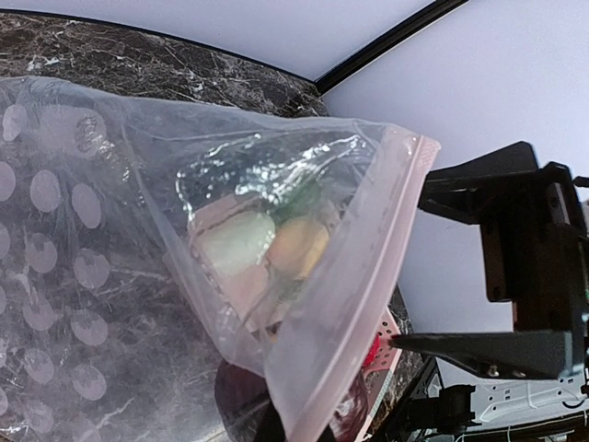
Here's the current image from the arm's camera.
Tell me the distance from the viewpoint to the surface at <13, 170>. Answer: Somewhere near 218 mm.
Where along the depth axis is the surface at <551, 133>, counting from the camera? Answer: I'd say 464 mm.
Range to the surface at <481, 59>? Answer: 537 mm from the camera.
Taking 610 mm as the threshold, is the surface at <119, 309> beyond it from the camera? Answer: No.
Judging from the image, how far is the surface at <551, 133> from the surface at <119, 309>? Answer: ~767 mm
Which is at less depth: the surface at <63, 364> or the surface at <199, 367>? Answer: That would be the surface at <63, 364>.
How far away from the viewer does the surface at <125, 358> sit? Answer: The depth is 237 mm.
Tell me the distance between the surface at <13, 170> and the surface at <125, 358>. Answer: Just about 206 mm.
